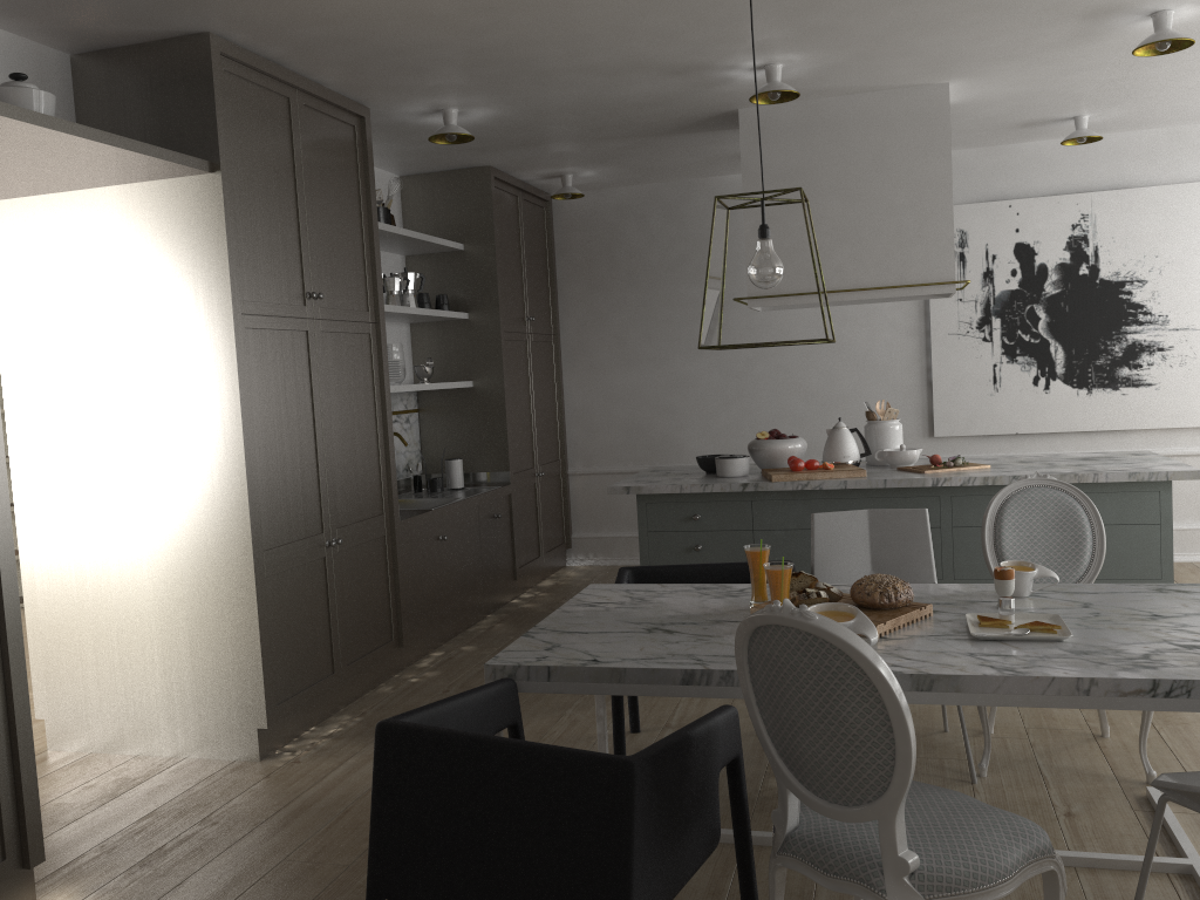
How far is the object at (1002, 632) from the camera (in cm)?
231.8
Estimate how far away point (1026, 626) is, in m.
2.378
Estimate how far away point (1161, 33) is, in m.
3.606
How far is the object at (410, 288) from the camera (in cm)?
519.6
